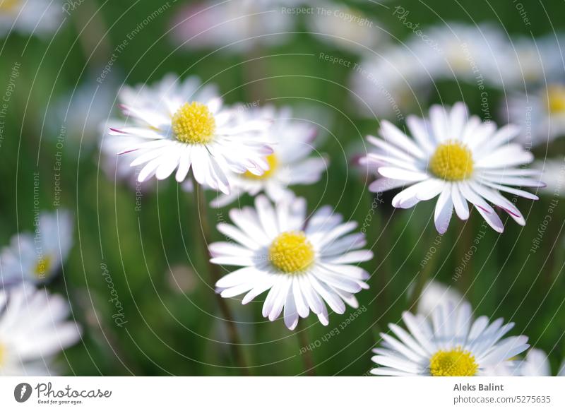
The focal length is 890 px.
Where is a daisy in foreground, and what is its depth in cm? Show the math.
Location: (453, 164)
Endpoints: (365, 156), (543, 184)
Span in the image = sqrt((543 - 365)**2 + (184 - 156)**2) = 180 px
Real span ~ 2.4 cm
Distance from the camera = focal length * real span / span in the image = 890 * 2.4 / 180 = 11.9 cm
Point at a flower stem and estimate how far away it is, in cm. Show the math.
Location: (215, 279)
Endpoints: (193, 177), (244, 375)
Span in the image = sqrt((244 - 193)**2 + (375 - 177)**2) = 204 px
Real span ~ 2.9 cm
Distance from the camera = focal length * real span / span in the image = 890 * 2.9 / 204 = 12.7 cm
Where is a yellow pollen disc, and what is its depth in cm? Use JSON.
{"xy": [453, 364], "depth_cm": 11.5}
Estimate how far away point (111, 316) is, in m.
0.149
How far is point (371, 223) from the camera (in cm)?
14.6
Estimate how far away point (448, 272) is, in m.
0.150
